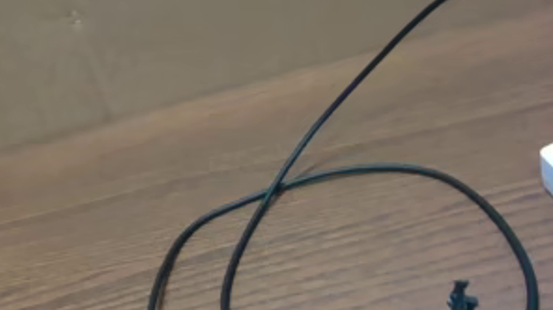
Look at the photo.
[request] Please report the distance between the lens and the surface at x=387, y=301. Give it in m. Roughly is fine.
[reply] 0.35
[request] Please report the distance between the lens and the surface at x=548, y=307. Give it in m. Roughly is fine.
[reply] 0.33
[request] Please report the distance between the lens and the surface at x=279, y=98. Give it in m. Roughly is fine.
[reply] 0.59
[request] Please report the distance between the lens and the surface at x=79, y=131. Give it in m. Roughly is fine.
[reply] 0.64
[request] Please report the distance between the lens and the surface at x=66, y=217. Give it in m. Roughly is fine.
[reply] 0.49
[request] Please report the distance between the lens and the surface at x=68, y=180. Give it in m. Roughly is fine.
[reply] 0.55
